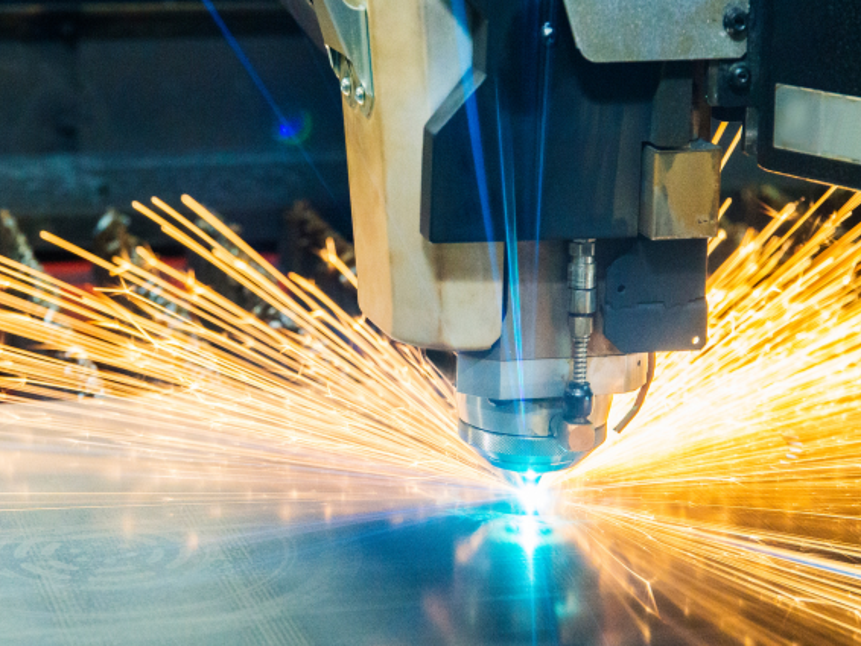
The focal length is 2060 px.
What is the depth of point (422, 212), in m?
0.599
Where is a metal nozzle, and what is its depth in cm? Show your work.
Pixel: (545, 368)
Edge pixels: (517, 471), (581, 240)
Span in the image = √((581 − 517)² + (471 − 240)²) = 240 px
Real span ≈ 7.5 cm
Depth = focal length × real span / span in the image = 2060 × 7.5 / 240 = 64.4 cm
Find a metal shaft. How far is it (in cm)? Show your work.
Pixel: (580, 326)
Edge pixels: (577, 418), (583, 240)
Span in the image = √((583 − 577)² + (418 − 240)²) = 178 px
Real span ≈ 5.4 cm
Depth = focal length × real span / span in the image = 2060 × 5.4 / 178 = 62.5 cm
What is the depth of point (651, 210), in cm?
60.2
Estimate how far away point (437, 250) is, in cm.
61.4
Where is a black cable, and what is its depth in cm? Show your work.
Pixel: (639, 395)
Edge pixels: (619, 432), (654, 353)
Span in the image = √((654 − 619)² + (432 − 353)²) = 86 px
Real span ≈ 2.8 cm
Depth = focal length × real span / span in the image = 2060 × 2.8 / 86 = 67.1 cm
